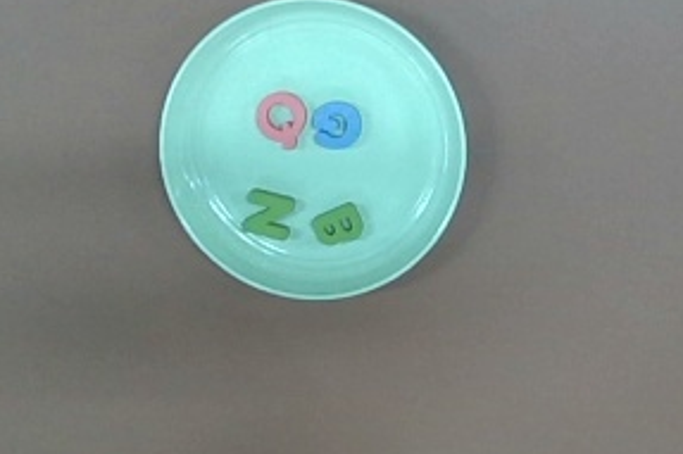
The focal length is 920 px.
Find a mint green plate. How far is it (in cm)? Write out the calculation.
Position in the image: (312, 122)
Endpoints: (160, 147), (465, 147)
Span in pixels = 465 - 160 = 305 px
Physical span ≈ 19.7 cm
Distance from the camera = focal length · physical span / span in pixels = 920 · 19.7 / 305 = 59.4 cm
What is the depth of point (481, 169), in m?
0.620
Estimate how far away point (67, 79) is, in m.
0.611
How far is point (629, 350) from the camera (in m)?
0.644
